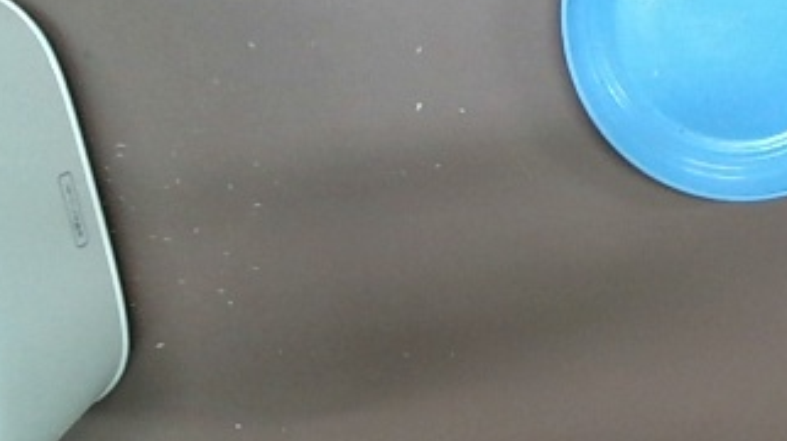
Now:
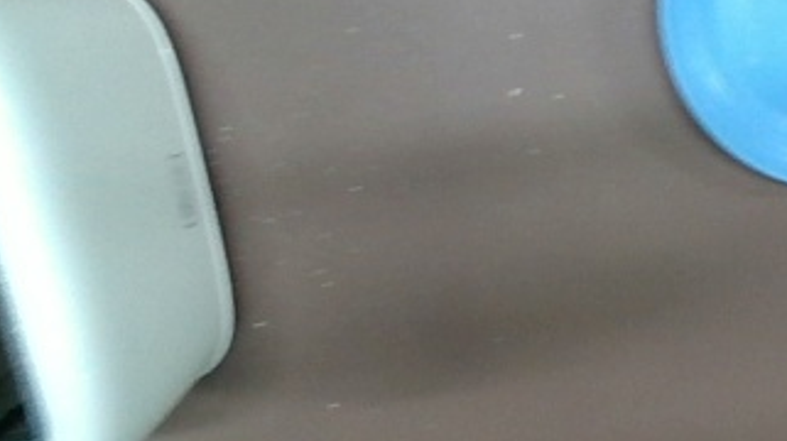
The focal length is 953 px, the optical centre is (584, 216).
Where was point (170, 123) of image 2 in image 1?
[59, 141]
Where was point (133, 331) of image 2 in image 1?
[16, 357]
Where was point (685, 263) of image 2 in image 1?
[593, 275]
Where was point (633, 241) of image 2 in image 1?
[541, 254]
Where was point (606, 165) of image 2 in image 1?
[512, 178]
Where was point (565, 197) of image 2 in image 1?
[471, 211]
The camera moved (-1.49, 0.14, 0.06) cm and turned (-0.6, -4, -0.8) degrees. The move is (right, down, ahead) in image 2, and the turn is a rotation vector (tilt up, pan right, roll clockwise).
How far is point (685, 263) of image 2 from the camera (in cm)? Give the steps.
Same point in image 1: (593, 275)
Lens distortion: small
With the camera's turn undone = (593, 275) rotated by (0.6, 4, 0.8) degrees = (659, 266)
Disparity in x = 659 − 685 = -26 px
Pixels from centre = 659 − 584 = 75 px
Depth = (focal length × move right − pixels from centre × move ahead) ÷ disparity = (953 × (-1.49) − 75 × 0.06) ÷ (-26) = (-1419.97 − 4.5) ÷ (-26) = -1424.47 ÷ (-26) = 54.8 cm
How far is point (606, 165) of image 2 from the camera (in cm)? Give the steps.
Same point in image 1: (512, 178)
Lens distortion: small
With the camera's turn undone = (512, 178) rotated by (0.6, 4, 0.8) degrees = (579, 168)
Disparity in x = 579 − 606 = -27 px
Pixels from centre = 579 − 584 = -5 px
Depth = (focal length × move right − pixels from centre × move ahead) ÷ disparity = (953 × (-1.49) − (-5) × 0.06) ÷ (-27) = (-1419.97 − (-0.3)) ÷ (-27) = -1419.67 ÷ (-27) = 52.6 cm
